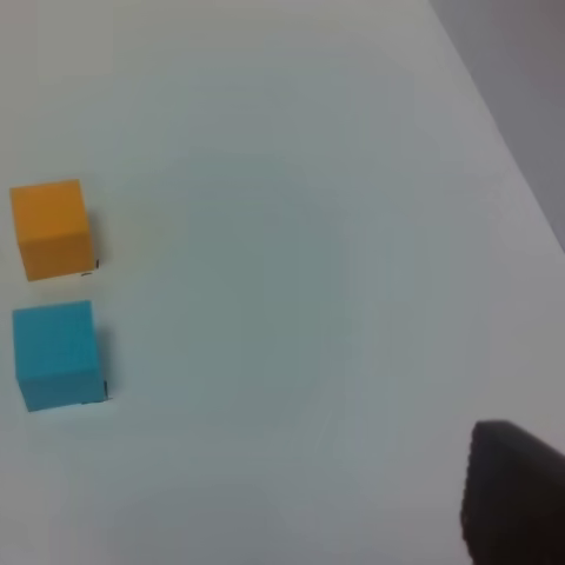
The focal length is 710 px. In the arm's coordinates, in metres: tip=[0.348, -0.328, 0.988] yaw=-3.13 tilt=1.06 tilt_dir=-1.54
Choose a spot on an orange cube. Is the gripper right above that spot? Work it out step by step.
Orange cube: at (53, 230)
Where the gripper would land: below the image
Error right in the image: about -0.074 m
Error up in the image: about 0.221 m
Image right, in the arm's axes = (cos(yaw), sin(yaw)) = (cos(-3.13), sin(-3.13)) = (-1.000, -0.012)
Image up, in the arm's axes = (-sin(yaw), cos(yaw)) = (0.012, -1.000)
Move = error right * image right + error up * image up = -0.074 * (-1.000, -0.012) + 0.221 * (0.012, -1.000) = (0.077, -0.220) m
Target = tip + move = (0.348, -0.328) + (0.077, -0.220) = (0.425, -0.548) m
Length of the move = sqrt(0.077^2 + (-0.220)^2) = 0.233 m
Lined up (within 0.02 m)? 0.233 >= 0.02, so no
